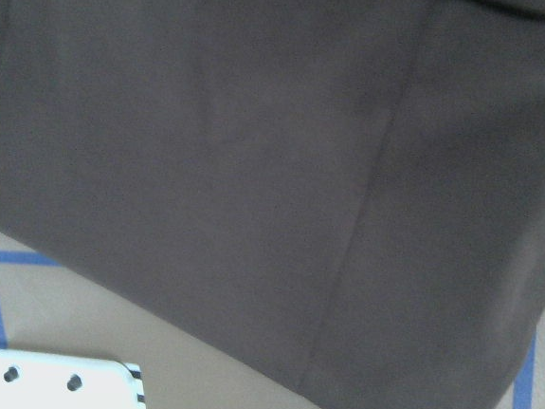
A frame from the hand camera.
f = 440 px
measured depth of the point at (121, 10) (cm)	29
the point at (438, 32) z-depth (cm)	24
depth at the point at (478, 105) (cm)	24
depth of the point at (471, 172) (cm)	25
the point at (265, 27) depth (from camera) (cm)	26
